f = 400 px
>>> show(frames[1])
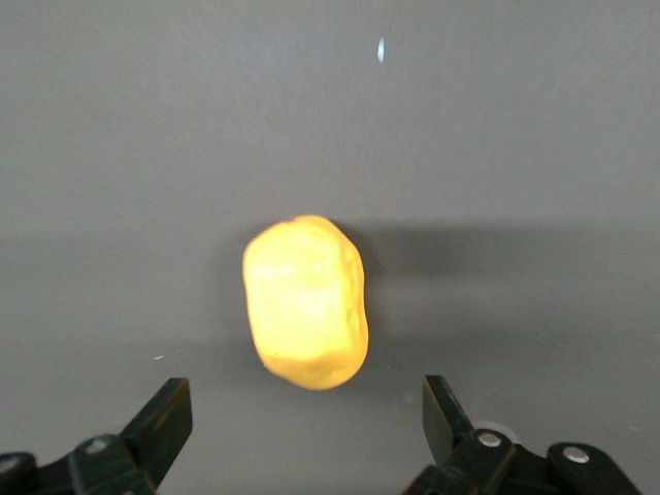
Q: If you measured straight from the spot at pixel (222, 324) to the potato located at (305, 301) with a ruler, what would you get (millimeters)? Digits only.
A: 76
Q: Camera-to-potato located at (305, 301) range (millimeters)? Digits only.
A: 181
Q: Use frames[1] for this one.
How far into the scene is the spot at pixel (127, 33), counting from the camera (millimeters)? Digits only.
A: 199
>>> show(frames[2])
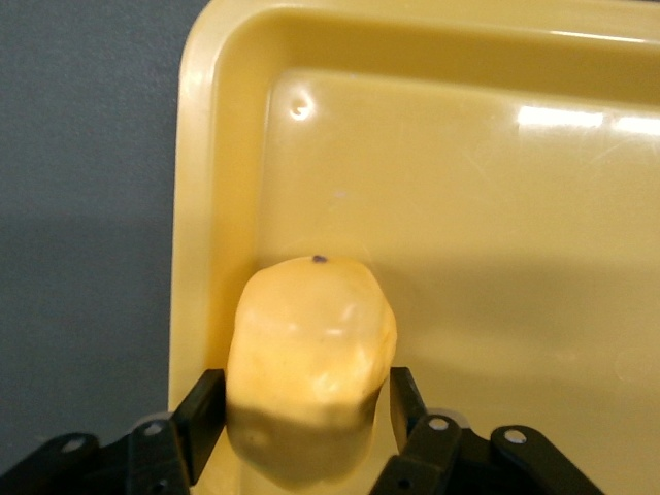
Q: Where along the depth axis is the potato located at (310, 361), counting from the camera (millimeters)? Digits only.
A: 126
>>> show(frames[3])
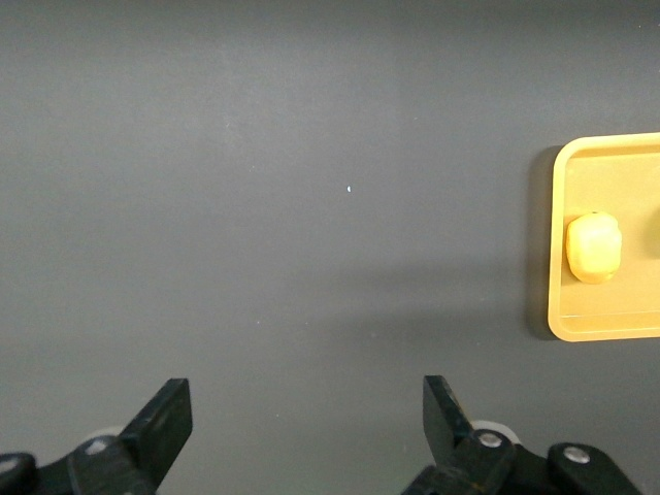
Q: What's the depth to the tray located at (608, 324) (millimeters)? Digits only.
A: 535
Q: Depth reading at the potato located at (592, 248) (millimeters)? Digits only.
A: 484
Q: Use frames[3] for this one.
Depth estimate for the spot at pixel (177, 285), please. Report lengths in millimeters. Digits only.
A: 538
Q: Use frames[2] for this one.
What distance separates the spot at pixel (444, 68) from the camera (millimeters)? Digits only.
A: 151
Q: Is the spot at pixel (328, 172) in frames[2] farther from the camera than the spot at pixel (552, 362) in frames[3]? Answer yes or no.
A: No.
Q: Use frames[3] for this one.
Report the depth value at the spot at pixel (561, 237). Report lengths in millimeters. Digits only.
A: 507
